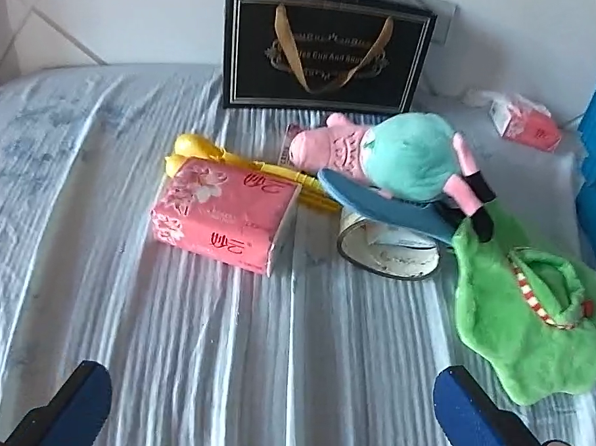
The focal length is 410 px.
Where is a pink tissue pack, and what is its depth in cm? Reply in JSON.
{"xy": [224, 212], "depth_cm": 33.3}
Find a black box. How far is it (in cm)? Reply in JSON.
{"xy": [355, 40], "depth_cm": 44.6}
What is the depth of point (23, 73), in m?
0.610
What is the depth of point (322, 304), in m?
0.338
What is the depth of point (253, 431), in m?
0.266
